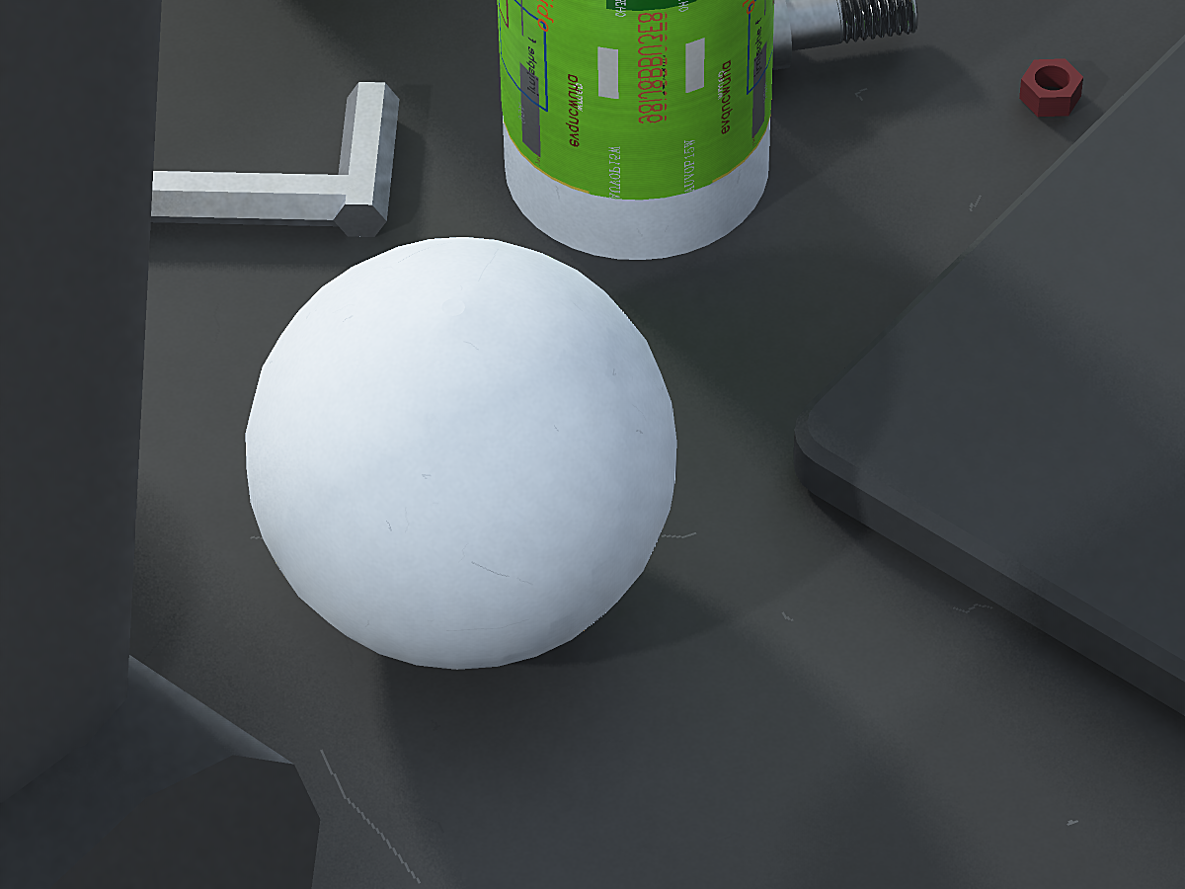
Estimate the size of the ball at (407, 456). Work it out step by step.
True span ≈ 6.5 cm
Edges: (247, 468), (676, 437)
Span in pixels = √((676 − 247)² + (468 − 437)²) = 430 px
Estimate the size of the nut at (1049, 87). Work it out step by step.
True span ≈ 1.1 cm
Edges: (1020, 87), (1081, 87)
Span in pixels = 1081 − 1020 = 61 px
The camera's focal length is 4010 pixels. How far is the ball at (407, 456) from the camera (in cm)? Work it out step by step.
Distance = focal length × true span ÷ span in pixels = 4010 × 6.5 ÷ 430 = 60.6 cm
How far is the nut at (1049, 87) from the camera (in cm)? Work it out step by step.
Distance = focal length × true span ÷ span in pixels = 4010 × 1.1 ÷ 61 = 72.3 cm
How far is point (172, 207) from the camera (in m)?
0.695
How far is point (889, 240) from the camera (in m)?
0.695
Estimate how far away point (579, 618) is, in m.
0.609
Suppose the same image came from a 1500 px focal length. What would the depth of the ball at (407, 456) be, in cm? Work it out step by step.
Distance = focal length × true span ÷ span in pixels = 1500 × 6.5 ÷ 430 = 22.7 cm
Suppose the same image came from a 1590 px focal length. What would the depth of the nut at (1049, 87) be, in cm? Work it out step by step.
Distance = focal length × true span ÷ span in pixels = 1590 × 1.1 ÷ 61 = 28.7 cm
